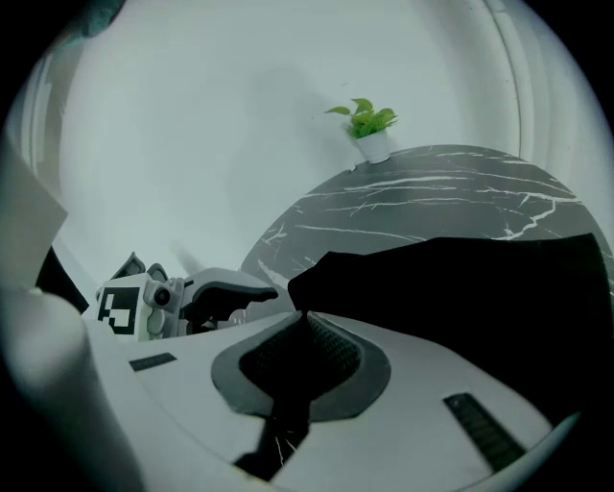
- Need depth of the point at column 249, row 280 from the camera.
1: 71 mm
2: 153 mm
- 2
- Tell me: the point at column 433, row 184 or the point at column 434, row 233, which is nearer the camera?
1: the point at column 433, row 184
2: the point at column 434, row 233
- 2
- Range to the point at column 224, row 261?
1: 1078 mm
2: 663 mm
3: 407 mm
4: 1753 mm
- 2
